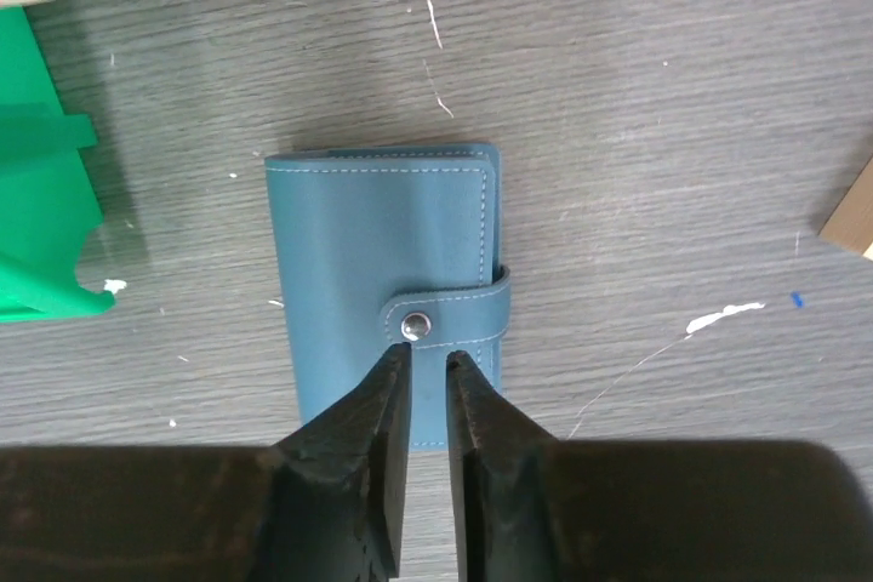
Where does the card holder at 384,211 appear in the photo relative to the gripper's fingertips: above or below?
The card holder at 384,211 appears above the gripper's fingertips in the photo.
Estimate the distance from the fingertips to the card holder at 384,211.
Close to 4.5 cm.
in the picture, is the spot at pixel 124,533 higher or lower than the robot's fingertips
In the picture, the spot at pixel 124,533 appears lower than the robot's fingertips.
